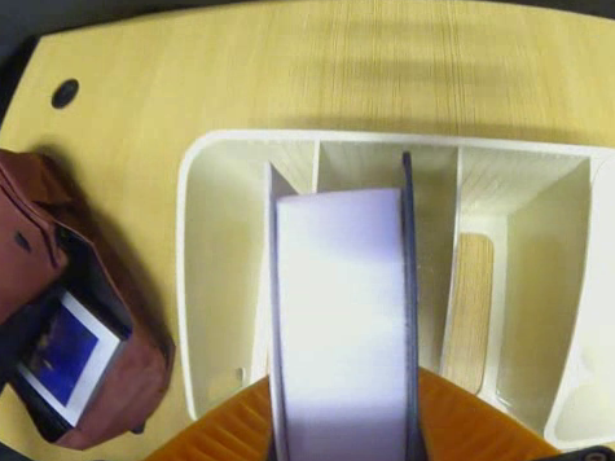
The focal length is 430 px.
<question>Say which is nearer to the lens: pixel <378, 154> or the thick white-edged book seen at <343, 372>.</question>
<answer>thick white-edged book seen at <343, 372></answer>
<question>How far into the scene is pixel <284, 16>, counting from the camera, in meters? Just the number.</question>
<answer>0.427</answer>
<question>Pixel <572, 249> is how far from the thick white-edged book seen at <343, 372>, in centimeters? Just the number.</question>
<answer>20.3</answer>
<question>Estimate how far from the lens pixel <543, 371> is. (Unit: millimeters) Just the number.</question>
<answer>251</answer>
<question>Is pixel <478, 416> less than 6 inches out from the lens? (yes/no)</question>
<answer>yes</answer>
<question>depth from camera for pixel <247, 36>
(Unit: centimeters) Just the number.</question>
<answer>43.0</answer>
